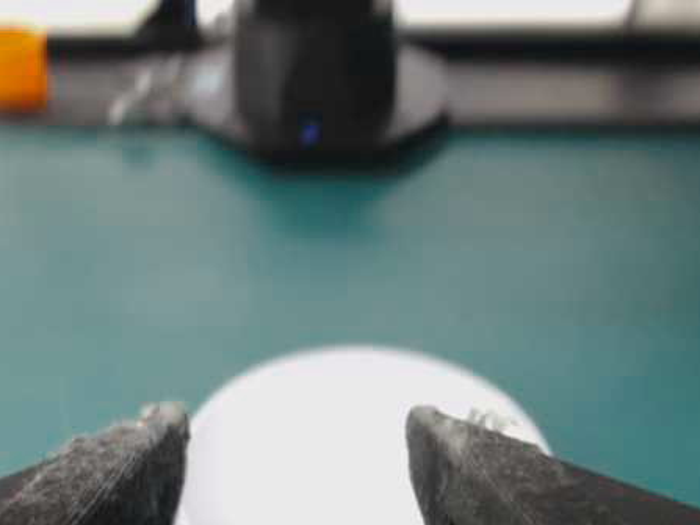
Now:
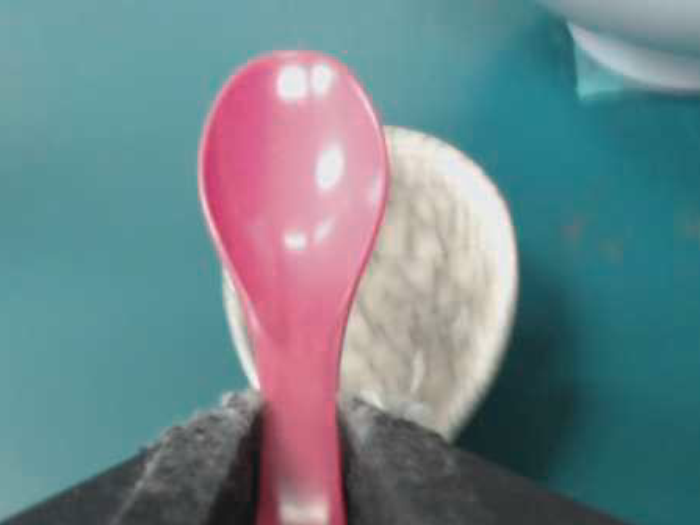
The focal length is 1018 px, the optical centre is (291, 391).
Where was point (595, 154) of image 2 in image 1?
out of view
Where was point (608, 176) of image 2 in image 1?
out of view
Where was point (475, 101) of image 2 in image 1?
out of view
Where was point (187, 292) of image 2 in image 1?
out of view
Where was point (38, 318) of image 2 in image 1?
out of view
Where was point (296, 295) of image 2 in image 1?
out of view
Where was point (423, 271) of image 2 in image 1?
out of view
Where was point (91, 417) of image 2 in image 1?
out of view
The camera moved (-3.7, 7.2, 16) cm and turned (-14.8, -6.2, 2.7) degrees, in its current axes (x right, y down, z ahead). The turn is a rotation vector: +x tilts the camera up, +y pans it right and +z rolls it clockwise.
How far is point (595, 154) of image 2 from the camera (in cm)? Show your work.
In image 1: out of view, so can't triangulate
Estimated depth ≈ 26.9 cm
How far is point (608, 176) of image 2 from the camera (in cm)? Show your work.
In image 1: out of view, so can't triangulate
Estimated depth ≈ 26.4 cm
